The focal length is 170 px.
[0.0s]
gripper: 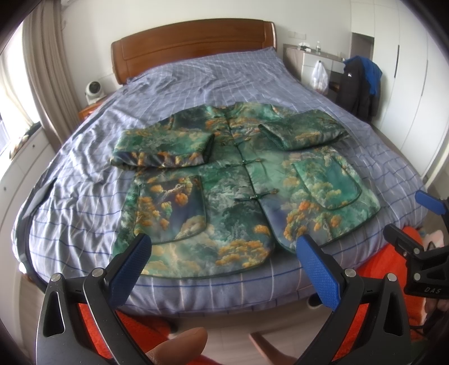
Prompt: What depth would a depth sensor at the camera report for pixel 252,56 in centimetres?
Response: Approximately 143.7 cm

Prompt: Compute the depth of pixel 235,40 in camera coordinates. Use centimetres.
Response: Approximately 137.8 cm

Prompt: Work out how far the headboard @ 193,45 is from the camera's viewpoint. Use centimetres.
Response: Approximately 133.4 cm

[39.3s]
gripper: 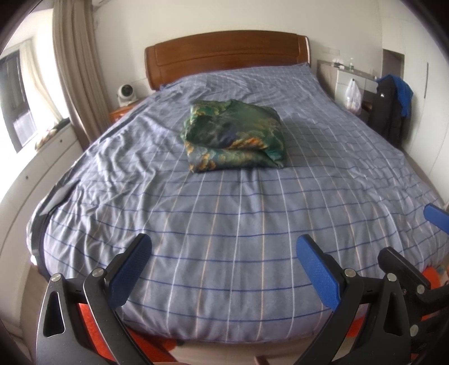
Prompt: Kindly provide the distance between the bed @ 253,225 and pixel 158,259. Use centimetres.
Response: Approximately 17.2 cm

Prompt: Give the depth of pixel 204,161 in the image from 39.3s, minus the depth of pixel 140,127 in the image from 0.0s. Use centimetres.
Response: -17.7 cm

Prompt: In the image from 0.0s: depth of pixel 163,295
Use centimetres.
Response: Approximately 21.9 cm

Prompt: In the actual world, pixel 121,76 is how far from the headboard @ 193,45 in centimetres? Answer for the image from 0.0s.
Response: Approximately 83.5 cm

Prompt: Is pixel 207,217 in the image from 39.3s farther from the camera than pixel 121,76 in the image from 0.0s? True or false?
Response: False

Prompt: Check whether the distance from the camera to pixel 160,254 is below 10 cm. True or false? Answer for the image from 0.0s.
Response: False

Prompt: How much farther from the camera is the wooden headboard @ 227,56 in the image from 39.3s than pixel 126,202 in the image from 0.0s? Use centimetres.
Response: 111.5 cm

